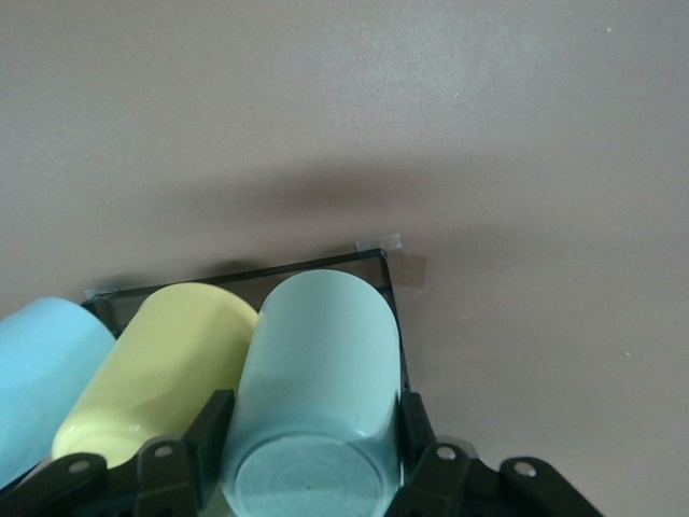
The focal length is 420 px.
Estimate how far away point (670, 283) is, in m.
0.279
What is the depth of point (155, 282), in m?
0.304
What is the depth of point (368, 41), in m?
0.245
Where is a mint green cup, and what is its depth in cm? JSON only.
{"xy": [312, 447], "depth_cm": 12.0}
